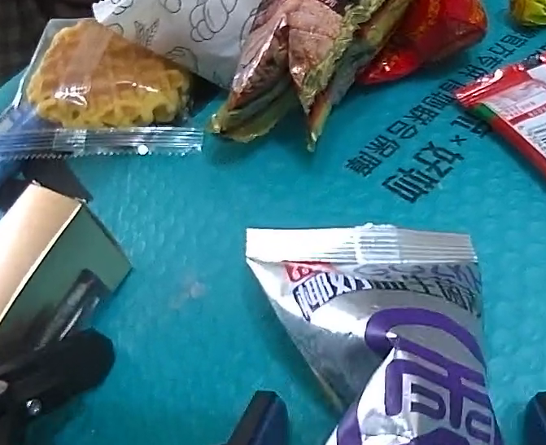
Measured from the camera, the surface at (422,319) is 0.10 metres away.
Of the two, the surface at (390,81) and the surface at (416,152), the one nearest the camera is the surface at (416,152).
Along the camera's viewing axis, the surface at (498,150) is 0.16 metres out.
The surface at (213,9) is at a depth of 0.21 metres.
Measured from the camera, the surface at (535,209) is 0.14 metres away.
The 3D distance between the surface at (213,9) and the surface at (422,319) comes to 0.17 metres.
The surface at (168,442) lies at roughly 0.13 metres from the camera.
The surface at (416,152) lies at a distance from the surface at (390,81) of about 0.05 metres.
